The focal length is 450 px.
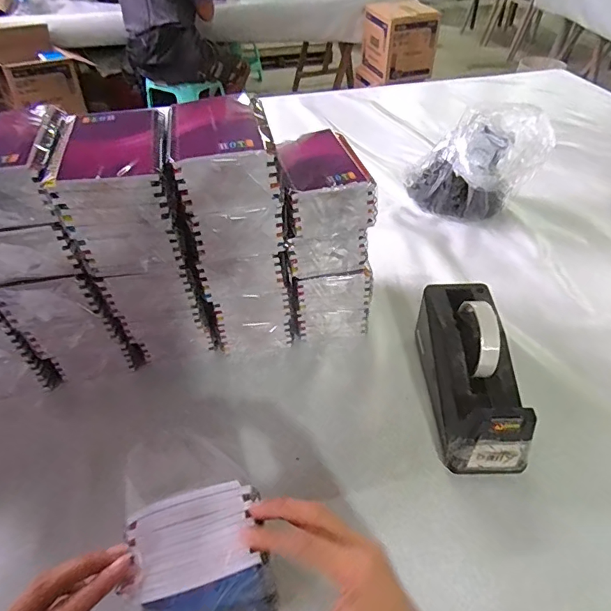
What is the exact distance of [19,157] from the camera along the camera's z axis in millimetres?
378

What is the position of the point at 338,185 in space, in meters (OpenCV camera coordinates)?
(0.034, -0.123, 0.462)

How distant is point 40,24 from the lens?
6.316 ft

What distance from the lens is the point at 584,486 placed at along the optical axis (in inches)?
17.67

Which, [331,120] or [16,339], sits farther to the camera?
[331,120]

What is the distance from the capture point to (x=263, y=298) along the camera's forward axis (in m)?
0.53

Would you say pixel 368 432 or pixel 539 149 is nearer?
pixel 368 432

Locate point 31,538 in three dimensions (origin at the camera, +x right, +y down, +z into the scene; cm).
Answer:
(-26.4, 22.5, 43.4)

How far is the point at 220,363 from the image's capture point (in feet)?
1.91

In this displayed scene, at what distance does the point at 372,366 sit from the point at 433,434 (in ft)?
0.39

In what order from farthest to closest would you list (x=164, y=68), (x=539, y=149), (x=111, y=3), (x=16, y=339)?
1. (x=111, y=3)
2. (x=164, y=68)
3. (x=539, y=149)
4. (x=16, y=339)

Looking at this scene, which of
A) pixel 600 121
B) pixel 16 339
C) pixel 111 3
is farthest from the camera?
pixel 111 3

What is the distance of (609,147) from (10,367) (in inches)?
47.29

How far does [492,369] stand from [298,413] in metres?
0.22

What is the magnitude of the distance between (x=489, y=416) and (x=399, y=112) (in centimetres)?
109.7

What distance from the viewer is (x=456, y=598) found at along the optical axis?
388mm

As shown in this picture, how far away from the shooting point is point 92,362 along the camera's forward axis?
0.55m

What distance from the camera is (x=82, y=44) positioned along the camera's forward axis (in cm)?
210.8

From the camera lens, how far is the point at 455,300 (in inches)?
20.71

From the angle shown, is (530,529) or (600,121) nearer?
(530,529)

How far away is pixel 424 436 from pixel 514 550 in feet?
0.43

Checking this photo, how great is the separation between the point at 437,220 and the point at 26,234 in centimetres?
62.8

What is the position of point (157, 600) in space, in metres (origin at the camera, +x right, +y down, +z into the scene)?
(-0.092, 0.183, 0.279)
